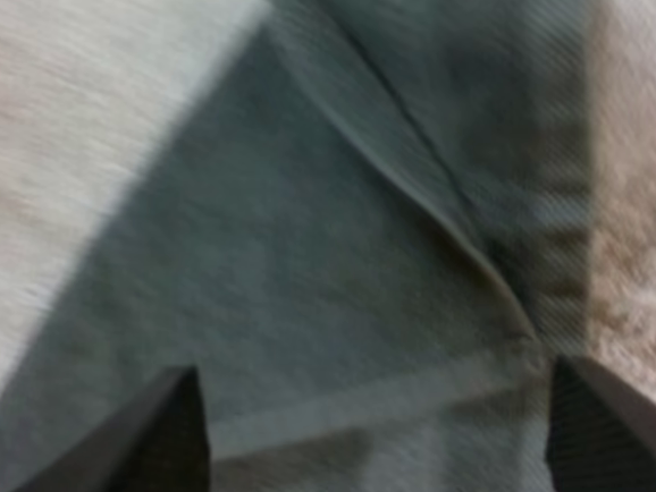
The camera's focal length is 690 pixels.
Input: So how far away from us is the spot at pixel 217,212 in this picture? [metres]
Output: 0.263
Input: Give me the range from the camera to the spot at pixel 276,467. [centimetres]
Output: 25.6
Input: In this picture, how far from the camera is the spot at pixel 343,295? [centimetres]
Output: 24.8
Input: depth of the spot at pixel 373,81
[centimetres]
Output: 24.5
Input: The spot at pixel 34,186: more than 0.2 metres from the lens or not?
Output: Yes.
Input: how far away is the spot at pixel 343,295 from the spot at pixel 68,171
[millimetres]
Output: 126
